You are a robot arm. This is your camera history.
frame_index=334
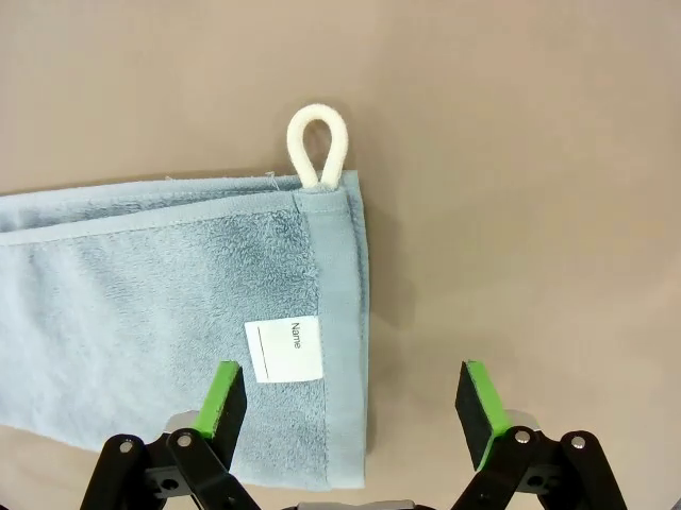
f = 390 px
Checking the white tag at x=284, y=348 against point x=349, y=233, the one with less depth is point x=349, y=233.
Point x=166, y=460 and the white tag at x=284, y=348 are 9.6 centimeters apart.
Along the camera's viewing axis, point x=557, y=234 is 15.3 centimeters out.
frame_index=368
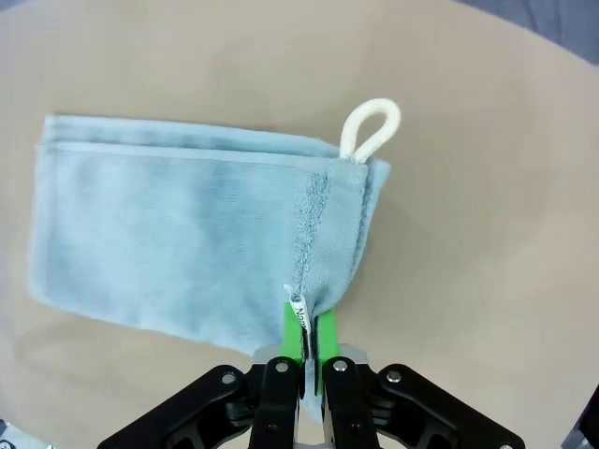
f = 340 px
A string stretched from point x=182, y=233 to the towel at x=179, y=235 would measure 0.3 centimeters.
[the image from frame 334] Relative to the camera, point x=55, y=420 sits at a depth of 21.7 centimeters.
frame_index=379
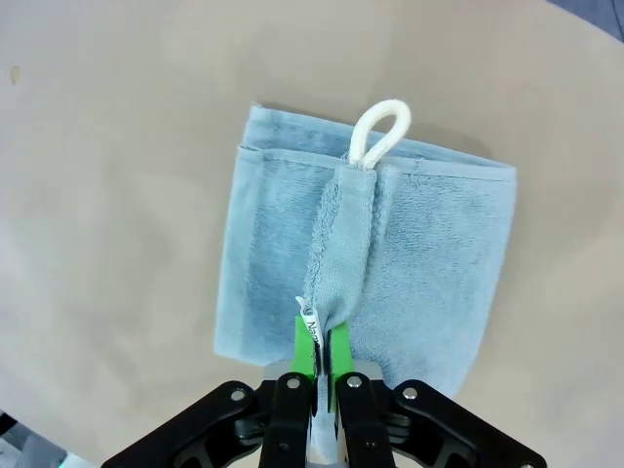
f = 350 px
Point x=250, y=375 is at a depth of 27.9 centimeters.
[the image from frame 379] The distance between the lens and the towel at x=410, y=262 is 20.5 centimeters.
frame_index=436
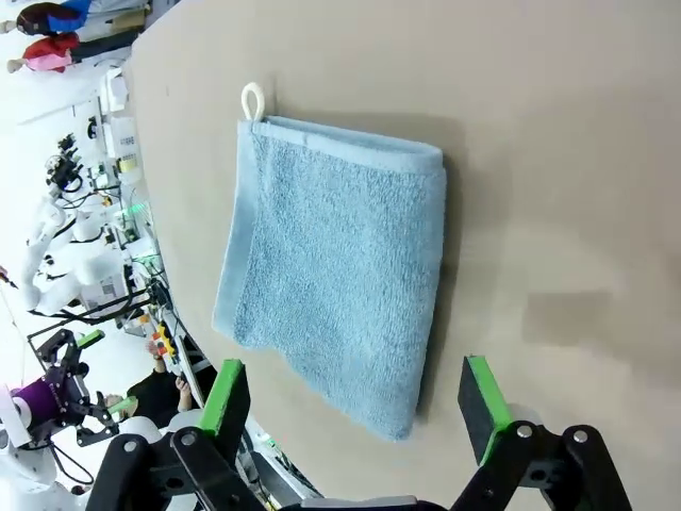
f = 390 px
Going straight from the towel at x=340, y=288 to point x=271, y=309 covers 7.9 centimeters.
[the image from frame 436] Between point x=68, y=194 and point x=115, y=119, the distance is 43.5 centimeters.
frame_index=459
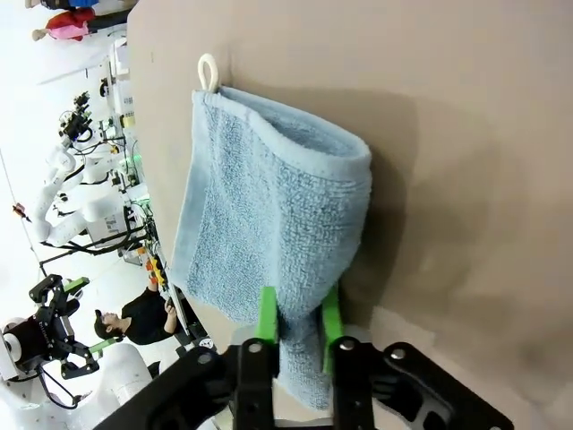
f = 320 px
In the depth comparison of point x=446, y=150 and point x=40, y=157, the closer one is point x=446, y=150.
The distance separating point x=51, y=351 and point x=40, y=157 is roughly 464.3 centimeters.
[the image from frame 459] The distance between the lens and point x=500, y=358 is 9.5 centimeters.
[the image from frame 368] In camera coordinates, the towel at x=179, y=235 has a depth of 25.9 centimeters.
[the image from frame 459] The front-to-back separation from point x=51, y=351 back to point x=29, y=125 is 296.3 centimeters.
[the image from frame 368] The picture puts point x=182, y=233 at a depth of 25.8 centimeters.
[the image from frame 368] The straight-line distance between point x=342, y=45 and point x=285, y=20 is 4.6 centimeters.
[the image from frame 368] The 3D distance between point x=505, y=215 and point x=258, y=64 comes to 23.5 centimeters.
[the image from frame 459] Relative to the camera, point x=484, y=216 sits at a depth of 9.1 centimeters.
